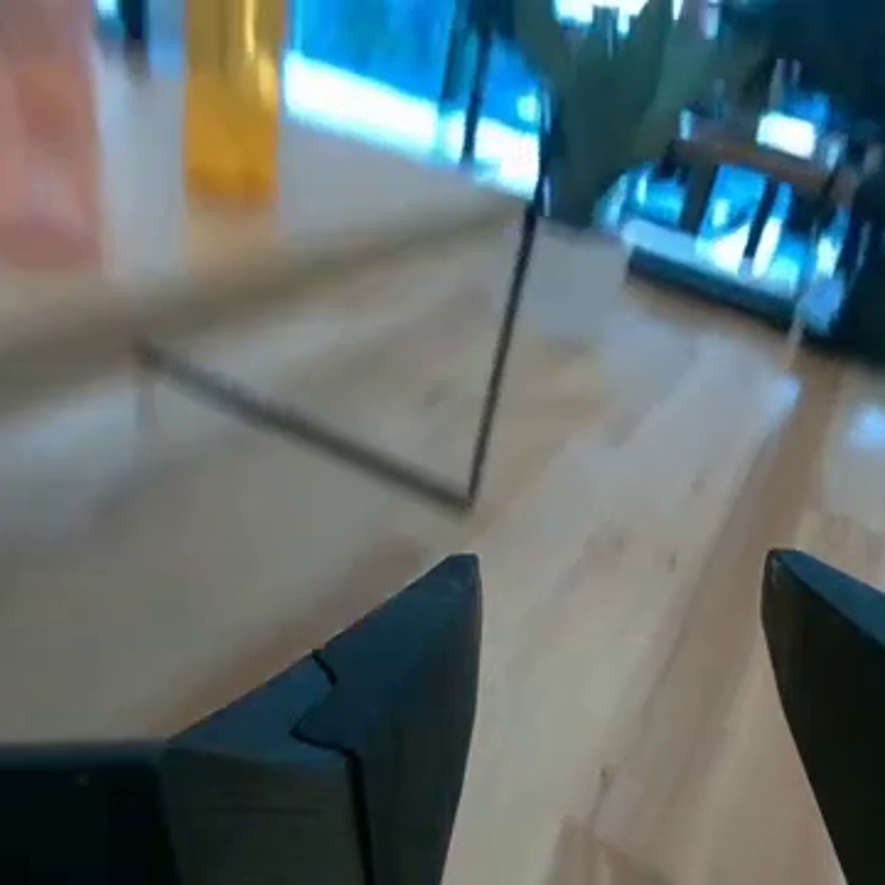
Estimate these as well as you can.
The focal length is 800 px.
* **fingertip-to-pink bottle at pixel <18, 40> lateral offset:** 10.6 centimeters to the left
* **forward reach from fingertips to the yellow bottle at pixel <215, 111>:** 12.0 centimeters
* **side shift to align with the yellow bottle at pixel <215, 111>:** 9.5 centimeters to the left
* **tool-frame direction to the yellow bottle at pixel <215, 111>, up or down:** Up
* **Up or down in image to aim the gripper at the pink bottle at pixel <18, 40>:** Up
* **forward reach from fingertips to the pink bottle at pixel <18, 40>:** 6.1 centimeters
